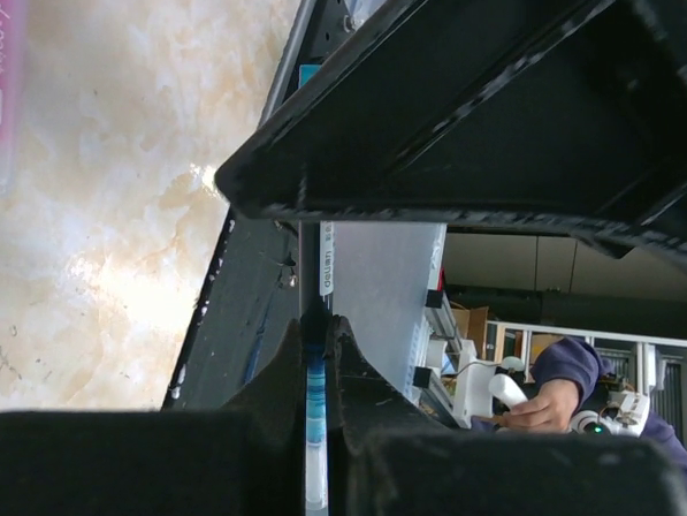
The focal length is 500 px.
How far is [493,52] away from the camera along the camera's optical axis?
96 mm

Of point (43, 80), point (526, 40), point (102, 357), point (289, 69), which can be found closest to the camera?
point (526, 40)

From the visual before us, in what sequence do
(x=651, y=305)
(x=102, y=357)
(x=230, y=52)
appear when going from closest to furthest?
1. (x=102, y=357)
2. (x=230, y=52)
3. (x=651, y=305)

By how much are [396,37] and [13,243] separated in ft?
0.50

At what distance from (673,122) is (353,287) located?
1.334ft

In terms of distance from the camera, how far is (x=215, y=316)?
28.3 centimetres

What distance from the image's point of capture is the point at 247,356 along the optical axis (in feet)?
1.03

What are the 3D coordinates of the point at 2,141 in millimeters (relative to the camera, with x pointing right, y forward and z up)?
(-107, 150, 37)

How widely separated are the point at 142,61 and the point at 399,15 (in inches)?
6.66

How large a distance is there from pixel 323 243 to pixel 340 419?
0.06 meters

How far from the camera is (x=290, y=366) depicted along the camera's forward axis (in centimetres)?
10.3

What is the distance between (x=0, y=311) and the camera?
0.545 feet

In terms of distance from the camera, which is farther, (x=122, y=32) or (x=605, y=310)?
(x=605, y=310)

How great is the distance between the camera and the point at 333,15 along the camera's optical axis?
0.39 m

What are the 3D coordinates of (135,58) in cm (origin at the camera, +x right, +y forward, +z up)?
(-9.3, 21.7, 8.9)

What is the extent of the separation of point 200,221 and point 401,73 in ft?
0.63

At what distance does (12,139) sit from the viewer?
0.15 metres

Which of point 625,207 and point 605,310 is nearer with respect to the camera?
point 625,207

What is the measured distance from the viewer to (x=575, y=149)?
0.10 metres

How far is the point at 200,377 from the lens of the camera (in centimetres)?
27.2

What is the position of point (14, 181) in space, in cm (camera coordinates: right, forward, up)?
(-11.6, 16.9, 2.7)

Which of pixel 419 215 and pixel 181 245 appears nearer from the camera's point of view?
pixel 419 215

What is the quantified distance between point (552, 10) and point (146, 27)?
19.3 cm
